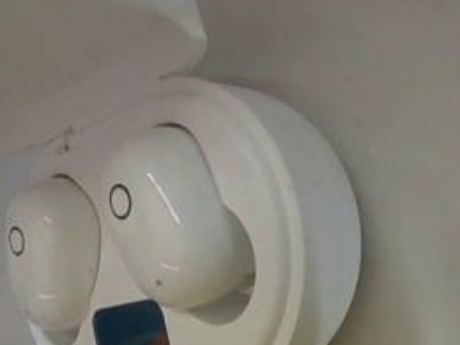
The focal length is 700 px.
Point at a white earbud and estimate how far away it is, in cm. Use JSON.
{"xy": [183, 245], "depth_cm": 7.5}
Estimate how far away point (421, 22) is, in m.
0.079
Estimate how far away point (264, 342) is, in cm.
7.5
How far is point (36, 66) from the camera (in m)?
0.075
